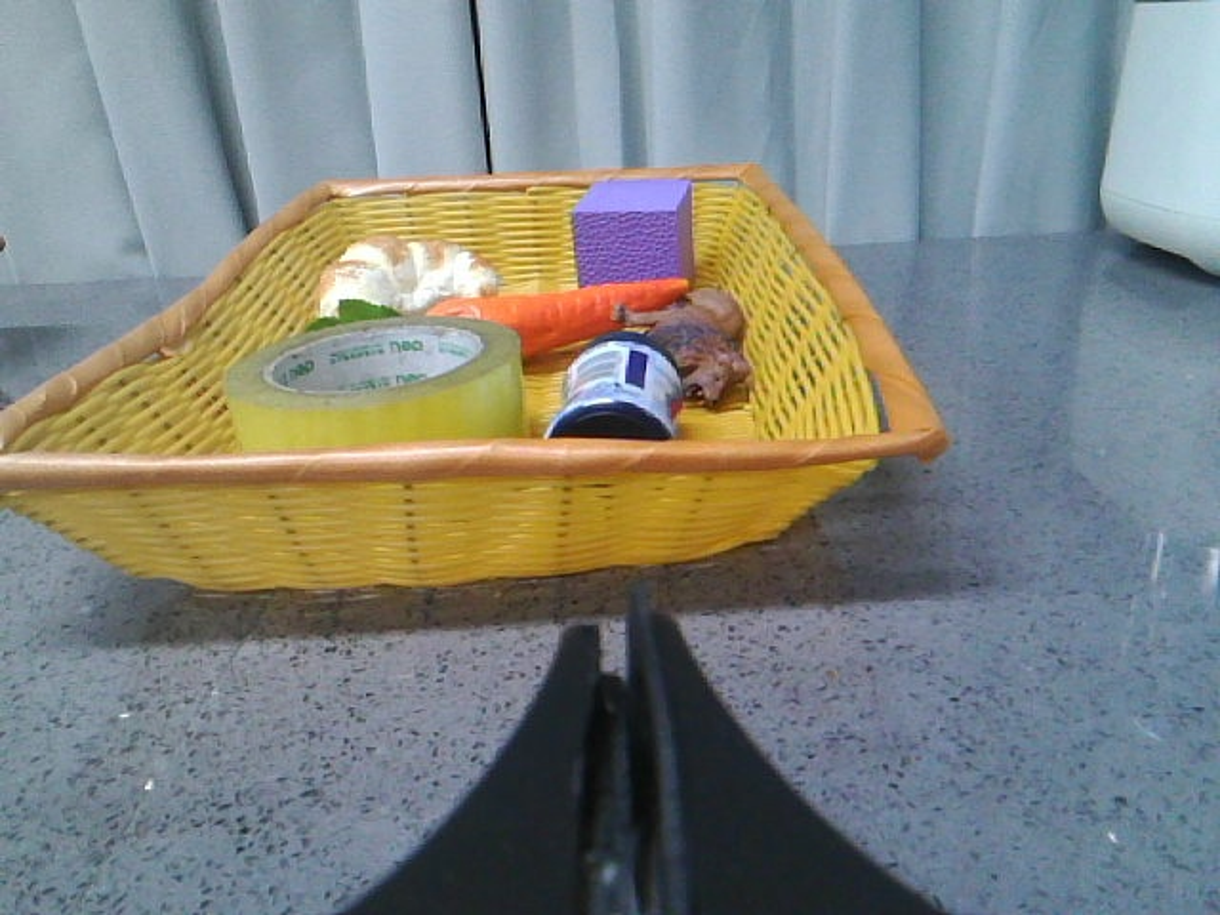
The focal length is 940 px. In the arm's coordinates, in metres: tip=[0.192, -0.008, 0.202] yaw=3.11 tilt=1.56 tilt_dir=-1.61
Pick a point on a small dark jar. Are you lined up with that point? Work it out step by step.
Small dark jar: pixel (618, 389)
Going straight down, the gripper lands: below the image
Offset right in the image ≈ -0.001 m
Offset up in the image ≈ 0.209 m
Image right, in the arm's axes = (cos(yaw), sin(yaw)) = (cos(3.11), sin(3.11)) = (-1.000, 0.032)
Image up, in the arm's axes = (-sin(yaw), cos(yaw)) = (-0.032, -1.000)
Move = offset right × image right + offset up × image up = -0.001 × (-1.000, 0.032) + 0.209 × (-0.032, -1.000) = (-0.006, -0.209) m
New position = tip + move = (0.192, -0.008) + (-0.006, -0.209) = (0.186, -0.217) m
Length of the move = √((-0.006)² + (-0.209)²) = 0.209 m
Lined up (within 0.02 m)? 0.209 ≥ 0.02, so no
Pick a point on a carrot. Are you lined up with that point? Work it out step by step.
Carrot: pixel (555, 311)
Going straight down, the gripper lands: below the image
Offset right in the image ≈ -0.031 m
Offset up in the image ≈ 0.363 m
Image right, in the arm's axes = (cos(yaw), sin(yaw)) = (cos(3.11), sin(3.11)) = (-1.000, 0.032)
Image up, in the arm's axes = (-sin(yaw), cos(yaw)) = (-0.032, -1.000)
Move = offset right × image right + offset up × image up = -0.031 × (-1.000, 0.032) + 0.363 × (-0.032, -1.000) = (0.019, -0.364) m
New position = tip + move = (0.192, -0.008) + (0.019, -0.364) = (0.211, -0.372) m
Length of the move = √(0.019² + (-0.364)²) = 0.364 m
Lined up (within 0.02 m)? 0.364 ≥ 0.02, so no
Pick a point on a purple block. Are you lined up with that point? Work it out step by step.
Purple block: pixel (633, 233)
Going straight down, the gripper lands: below the image
Offset right in the image ≈ 0.012 m
Offset up in the image ≈ 0.418 m
Image right, in the arm's axes = (cos(yaw), sin(yaw)) = (cos(3.11), sin(3.11)) = (-1.000, 0.032)
Image up, in the arm's axes = (-sin(yaw), cos(yaw)) = (-0.032, -1.000)
Move = offset right × image right + offset up × image up = 0.012 × (-1.000, 0.032) + 0.418 × (-0.032, -1.000) = (-0.025, -0.418) m
New position = tip + move = (0.192, -0.008) + (-0.025, -0.418) = (0.167, -0.426) m
Length of the move = √((-0.025)² + (-0.418)²) = 0.419 m
Lined up (within 0.02 m)? 0.419 ≥ 0.02, so no
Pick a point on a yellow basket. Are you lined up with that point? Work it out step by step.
Yellow basket: pixel (458, 509)
Going straight down, the gripper lands: below the image
Offset right in the image ≈ -0.049 m
Offset up in the image ≈ 0.148 m
Image right, in the arm's axes = (cos(yaw), sin(yaw)) = (cos(3.11), sin(3.11)) = (-1.000, 0.032)
Image up, in the arm's axes = (-sin(yaw), cos(yaw)) = (-0.032, -1.000)
Move = offset right × image right + offset up × image up = -0.049 × (-1.000, 0.032) + 0.148 × (-0.032, -1.000) = (0.044, -0.150) m
New position = tip + move = (0.192, -0.008) + (0.044, -0.150) = (0.236, -0.158) m
Length of the move = √(0.044² + (-0.150)²) = 0.156 m
Lined up (within 0.02 m)? 0.156 ≥ 0.02, so no
